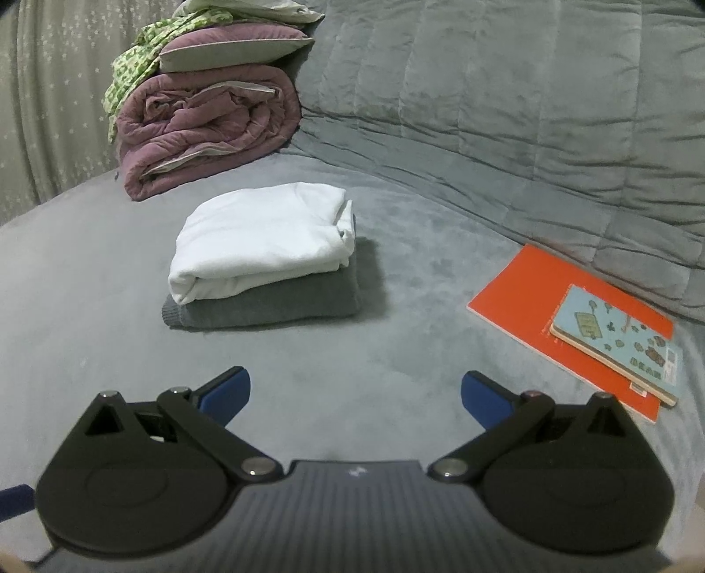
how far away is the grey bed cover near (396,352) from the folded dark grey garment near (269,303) 4.6 inches
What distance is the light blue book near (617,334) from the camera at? 9.7 inches
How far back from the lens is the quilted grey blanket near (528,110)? 14.0 inches
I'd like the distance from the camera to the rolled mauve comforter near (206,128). 27.0 inches
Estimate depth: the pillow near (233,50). 23.6 inches
